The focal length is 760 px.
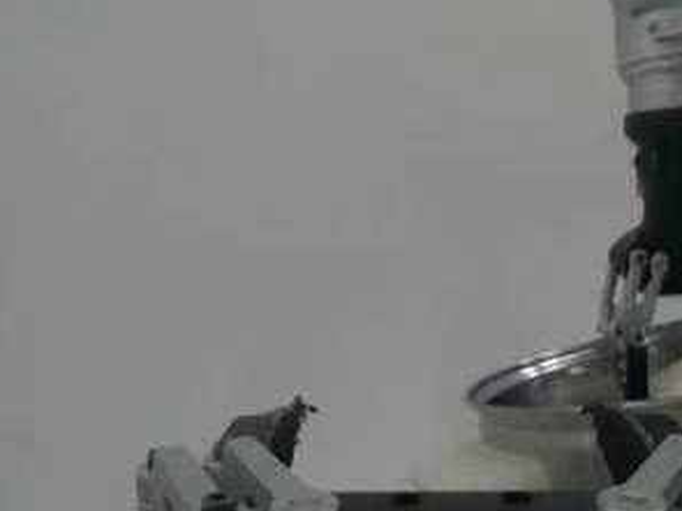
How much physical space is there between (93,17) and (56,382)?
332 millimetres

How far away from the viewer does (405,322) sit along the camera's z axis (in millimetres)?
713

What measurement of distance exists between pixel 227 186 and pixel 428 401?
0.274m

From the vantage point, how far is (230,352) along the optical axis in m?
0.712

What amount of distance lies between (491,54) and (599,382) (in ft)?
1.185

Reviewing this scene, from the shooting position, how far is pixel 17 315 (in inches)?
27.90

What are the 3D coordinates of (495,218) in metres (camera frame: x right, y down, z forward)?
(0.148, -0.035, 0.714)

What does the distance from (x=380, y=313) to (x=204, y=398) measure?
0.178 metres

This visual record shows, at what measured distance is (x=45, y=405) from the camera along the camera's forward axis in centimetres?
70.9

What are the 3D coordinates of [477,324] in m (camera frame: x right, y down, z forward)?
(0.130, 0.065, 0.714)

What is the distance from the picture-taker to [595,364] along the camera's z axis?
1.609 ft

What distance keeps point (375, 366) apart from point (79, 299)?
0.275m

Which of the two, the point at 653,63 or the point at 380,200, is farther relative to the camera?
the point at 380,200

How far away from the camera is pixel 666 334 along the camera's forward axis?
1.623 feet

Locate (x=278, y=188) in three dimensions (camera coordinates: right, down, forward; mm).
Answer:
(-56, -62, 712)

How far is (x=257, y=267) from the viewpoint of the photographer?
28.01 inches

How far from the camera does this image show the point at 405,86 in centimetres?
71.3

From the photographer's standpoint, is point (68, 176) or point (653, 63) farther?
point (68, 176)

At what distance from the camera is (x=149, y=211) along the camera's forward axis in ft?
2.329

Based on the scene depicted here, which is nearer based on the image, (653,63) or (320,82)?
(653,63)

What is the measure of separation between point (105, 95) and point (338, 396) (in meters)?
0.348
